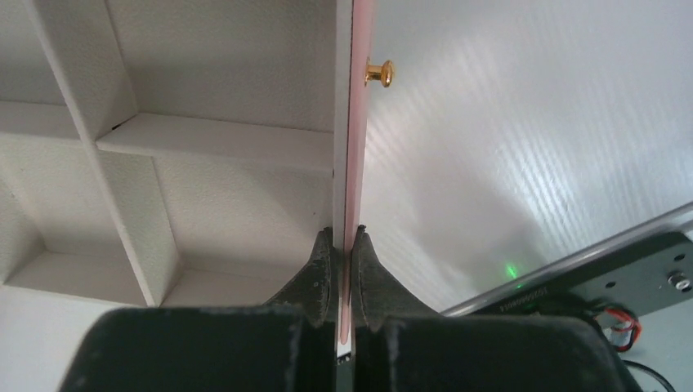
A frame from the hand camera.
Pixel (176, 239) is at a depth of 160 millimeters.
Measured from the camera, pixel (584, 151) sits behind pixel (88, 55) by 70 millimeters.
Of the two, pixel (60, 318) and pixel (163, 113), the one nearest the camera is pixel (163, 113).
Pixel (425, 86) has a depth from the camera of 155 millimeters.
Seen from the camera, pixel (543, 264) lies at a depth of 232 millimeters.
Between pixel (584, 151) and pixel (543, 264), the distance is 87 millimeters.
